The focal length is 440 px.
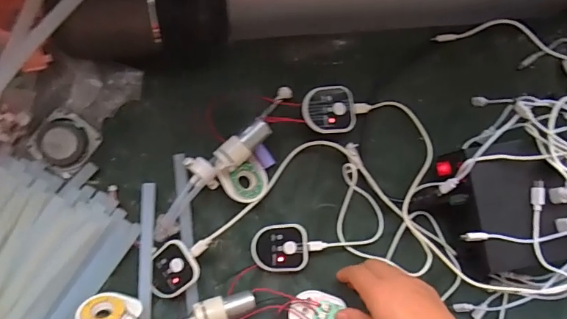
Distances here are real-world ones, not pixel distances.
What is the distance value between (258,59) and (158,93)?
11.4 cm

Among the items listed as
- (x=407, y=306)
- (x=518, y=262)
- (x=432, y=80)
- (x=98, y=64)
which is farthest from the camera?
(x=432, y=80)

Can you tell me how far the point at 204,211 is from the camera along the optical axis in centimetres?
47.8

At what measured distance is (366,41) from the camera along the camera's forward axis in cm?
49.9

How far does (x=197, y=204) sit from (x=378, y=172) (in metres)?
0.208

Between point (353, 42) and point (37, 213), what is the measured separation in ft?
1.227

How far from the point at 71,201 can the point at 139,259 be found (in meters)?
0.088

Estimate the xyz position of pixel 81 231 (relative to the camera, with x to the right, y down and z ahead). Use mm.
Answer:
(-201, 72, 441)

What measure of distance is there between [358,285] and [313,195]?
0.119m

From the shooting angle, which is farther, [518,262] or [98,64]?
[98,64]

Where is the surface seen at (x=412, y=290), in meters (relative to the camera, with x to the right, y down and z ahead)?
(0.117, 0.119, 0.387)

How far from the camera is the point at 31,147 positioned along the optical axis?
45.6 centimetres

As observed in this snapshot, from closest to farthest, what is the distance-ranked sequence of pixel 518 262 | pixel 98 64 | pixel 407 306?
pixel 407 306
pixel 518 262
pixel 98 64

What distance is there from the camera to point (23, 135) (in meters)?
0.445

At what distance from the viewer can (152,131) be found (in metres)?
0.475

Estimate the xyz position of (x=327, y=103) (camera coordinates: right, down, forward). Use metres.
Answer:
(0.047, -0.060, 0.472)

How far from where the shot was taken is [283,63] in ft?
1.618

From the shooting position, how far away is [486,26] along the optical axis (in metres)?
0.471

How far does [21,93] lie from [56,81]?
3.3 centimetres

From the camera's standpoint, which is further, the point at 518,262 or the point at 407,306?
the point at 518,262

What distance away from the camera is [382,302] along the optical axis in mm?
387

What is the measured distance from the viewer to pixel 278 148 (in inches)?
18.95
